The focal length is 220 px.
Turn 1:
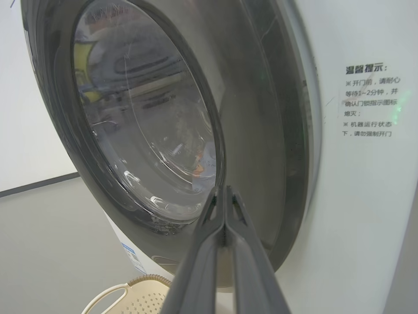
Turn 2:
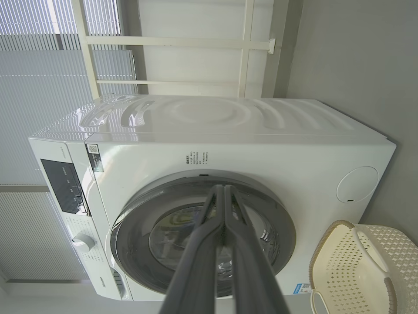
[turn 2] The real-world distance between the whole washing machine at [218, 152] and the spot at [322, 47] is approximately 680 mm.
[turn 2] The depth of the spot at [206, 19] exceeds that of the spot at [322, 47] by 215 mm.
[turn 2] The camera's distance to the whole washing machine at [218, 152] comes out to 443 mm.
